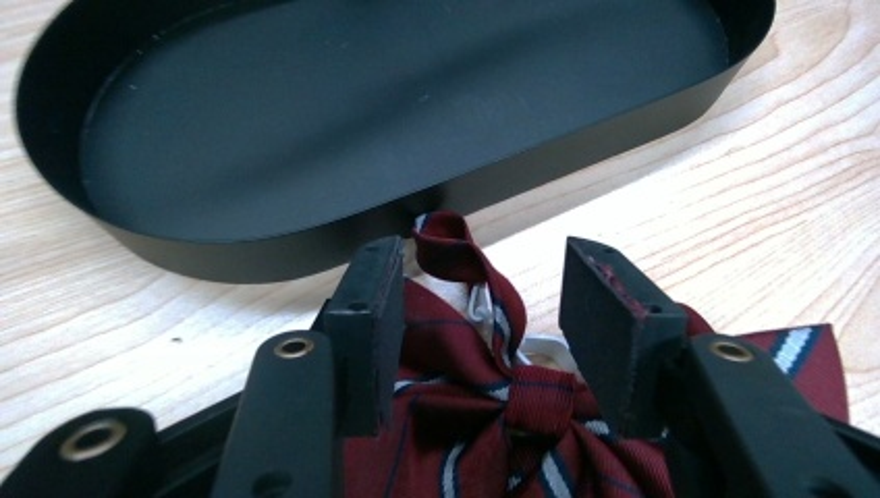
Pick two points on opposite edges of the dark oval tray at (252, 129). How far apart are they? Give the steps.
Actual size ≈ 21.6 cm
Edges: (23, 141), (644, 141)
Apparent size = 644 − 23 = 621 px
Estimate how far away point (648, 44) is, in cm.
21.2
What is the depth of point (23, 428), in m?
0.129
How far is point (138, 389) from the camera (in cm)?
13.5
